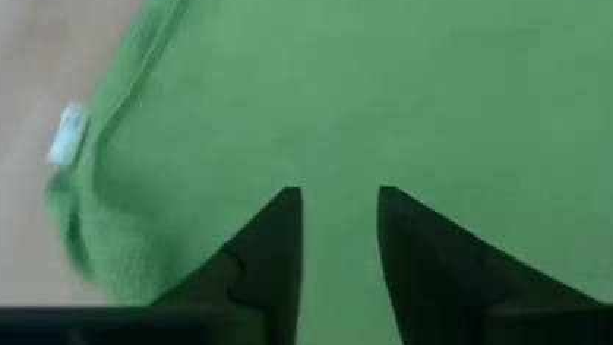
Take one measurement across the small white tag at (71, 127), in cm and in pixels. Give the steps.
Physical size ≈ 2.8 cm
Edges: (58, 172), (79, 103)
Size in pixels = sqrt((79 - 58)^2 + (172 - 103)^2) = 72 px
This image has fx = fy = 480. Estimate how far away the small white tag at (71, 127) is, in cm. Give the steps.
Distance from the camera = focal length * physical size / size in pixels = 480 * 2.8 / 72 = 18.7 cm
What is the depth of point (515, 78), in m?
0.165
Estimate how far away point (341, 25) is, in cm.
18.0
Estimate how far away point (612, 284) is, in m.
0.144
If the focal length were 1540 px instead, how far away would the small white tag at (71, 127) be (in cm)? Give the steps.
Distance from the camera = focal length * physical size / size in pixels = 1540 * 2.8 / 72 = 59.9 cm
